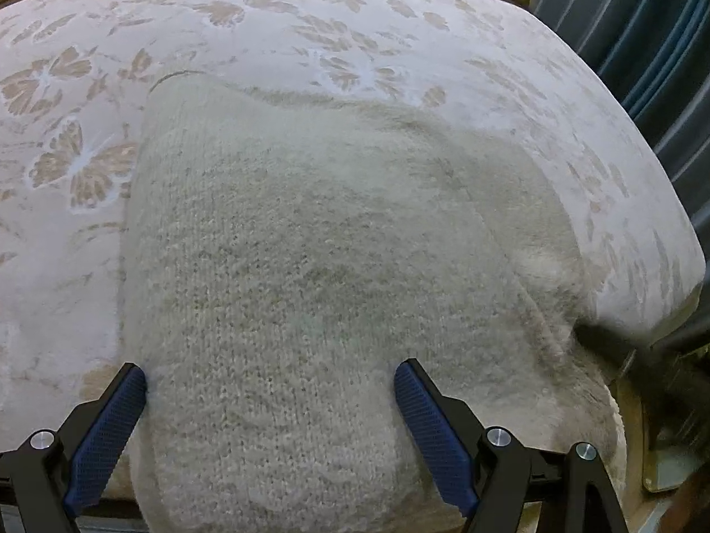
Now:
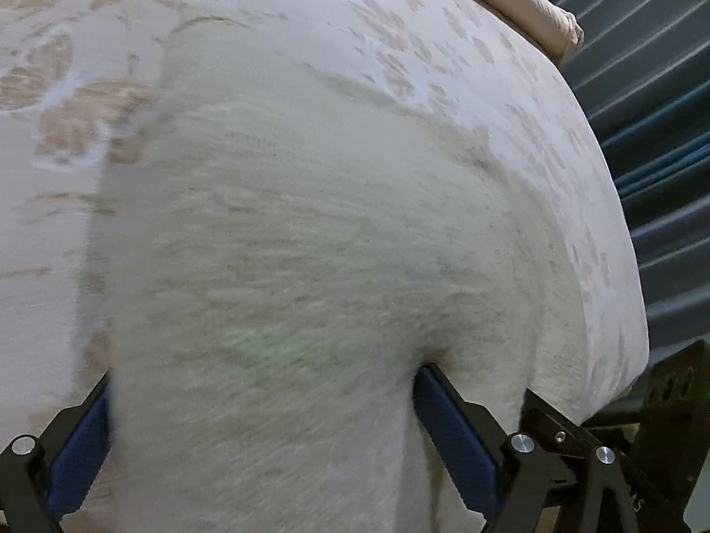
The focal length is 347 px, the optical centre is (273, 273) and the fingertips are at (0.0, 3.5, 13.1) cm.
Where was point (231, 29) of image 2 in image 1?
[188, 79]
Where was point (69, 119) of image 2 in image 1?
[90, 178]
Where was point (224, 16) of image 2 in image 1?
[181, 70]
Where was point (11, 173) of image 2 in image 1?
[57, 222]
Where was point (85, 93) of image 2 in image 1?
[97, 159]
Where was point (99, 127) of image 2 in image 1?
[112, 178]
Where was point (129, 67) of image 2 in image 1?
[125, 133]
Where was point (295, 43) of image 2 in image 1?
[243, 76]
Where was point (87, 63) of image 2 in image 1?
[94, 139]
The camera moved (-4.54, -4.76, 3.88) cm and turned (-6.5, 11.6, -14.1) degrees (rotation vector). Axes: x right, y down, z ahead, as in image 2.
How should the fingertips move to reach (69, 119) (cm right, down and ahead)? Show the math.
Match in image 1: (90, 178)
Lens distortion: significant, but it mostly cancels in the depth
With the camera's turn undone = (90, 178) rotated by (6.5, -11.6, 14.1) degrees = (18, 57)
Parallax in y = 57 − 119 = -62 px
Pixels from centre = 57 − 273 = -216 px
Depth = (focal length × move down − pixels from centre × move ahead) ÷ parallax = (347 × (-4.76) − (-216) × 3.88) ÷ (-62) = (-1651.72 − (-838.08)) ÷ (-62) = -813.64 ÷ (-62) = 13.1 cm
Right of the camera ≈ -9.6 cm
Down from the camera ≈ -7.2 cm
Offset = (right, down, depth) − fingertips = (-9.6, -7.2, 13.1) − (0.0, 3.5, 13.1) = (-9.6, -10.7, 0.0) cm
If I closed now, would that point be between the fingertips? no
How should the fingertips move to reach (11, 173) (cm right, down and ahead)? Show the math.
Match in image 1: (57, 222)
Lens distortion: significant, but it mostly cancels in the depth
With the camera's turn undone = (57, 222) rotated by (6.5, -11.6, 14.1) degrees = (-36, 97)
Parallax in y = 97 − 173 = -76 px
Pixels from centre = 97 − 273 = -176 px
Depth = (focal length × move down − pixels from centre × move ahead) ÷ parallax = (347 × (-4.76) − (-176) × 3.88) ÷ (-76) = (-1651.72 − (-682.88)) ÷ (-76) = -968.84 ÷ (-76) = 12.7 cm
Right of the camera ≈ -12.6 cm
Down from the camera ≈ -4.8 cm
Offset = (right, down, depth) − fingertips = (-12.6, -4.8, 12.7) − (0.0, 3.5, 13.1) = (-12.6, -8.3, -0.4) cm
If I closed now, would that point be between the fingertips? no
